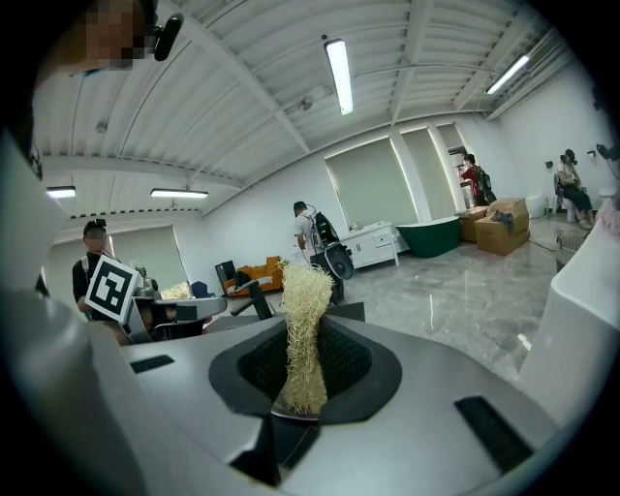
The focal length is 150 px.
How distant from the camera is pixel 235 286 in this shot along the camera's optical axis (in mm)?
3346

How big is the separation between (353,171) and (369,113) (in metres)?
1.231

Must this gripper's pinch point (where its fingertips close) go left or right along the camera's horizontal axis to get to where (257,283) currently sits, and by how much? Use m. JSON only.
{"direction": "left", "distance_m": 0.207}

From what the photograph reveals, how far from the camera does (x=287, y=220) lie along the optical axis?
337.4 centimetres

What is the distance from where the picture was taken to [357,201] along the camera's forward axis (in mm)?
2958

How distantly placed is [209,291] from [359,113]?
575.0 cm

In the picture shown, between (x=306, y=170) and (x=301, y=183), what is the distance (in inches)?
12.87

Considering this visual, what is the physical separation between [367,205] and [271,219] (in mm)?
2228

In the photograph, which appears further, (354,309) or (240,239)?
(240,239)

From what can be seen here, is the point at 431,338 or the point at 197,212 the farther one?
the point at 197,212

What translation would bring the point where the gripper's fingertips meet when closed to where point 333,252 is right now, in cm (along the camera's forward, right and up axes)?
(160.9, 28.3, -2.7)

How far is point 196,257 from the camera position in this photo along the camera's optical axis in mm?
3703

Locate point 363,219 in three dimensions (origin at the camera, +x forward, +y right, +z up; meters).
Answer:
(2.991, 1.136, 0.558)

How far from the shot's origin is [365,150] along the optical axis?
8.916 ft

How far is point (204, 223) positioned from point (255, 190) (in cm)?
221.3

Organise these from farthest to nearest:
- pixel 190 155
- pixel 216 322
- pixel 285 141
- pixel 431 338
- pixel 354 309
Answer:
pixel 285 141 > pixel 190 155 > pixel 431 338 > pixel 216 322 > pixel 354 309

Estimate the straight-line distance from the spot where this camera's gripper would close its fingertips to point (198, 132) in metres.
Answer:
2.582

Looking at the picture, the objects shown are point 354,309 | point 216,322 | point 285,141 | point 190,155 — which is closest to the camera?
point 354,309

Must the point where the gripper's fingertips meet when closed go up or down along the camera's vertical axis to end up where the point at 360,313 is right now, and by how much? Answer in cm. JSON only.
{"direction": "down", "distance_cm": 16.4}

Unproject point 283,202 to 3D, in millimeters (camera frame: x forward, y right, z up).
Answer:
(3328, -634, 1001)

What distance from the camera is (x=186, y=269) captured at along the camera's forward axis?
340.5cm

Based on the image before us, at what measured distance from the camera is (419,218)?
8.651 ft

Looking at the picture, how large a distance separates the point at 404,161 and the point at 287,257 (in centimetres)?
341.2

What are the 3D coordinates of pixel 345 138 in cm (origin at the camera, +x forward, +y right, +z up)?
(253.9, 70.8, 218.3)

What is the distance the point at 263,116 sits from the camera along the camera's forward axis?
1653 mm

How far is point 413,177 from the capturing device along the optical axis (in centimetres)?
251.4

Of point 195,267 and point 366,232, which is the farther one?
point 195,267
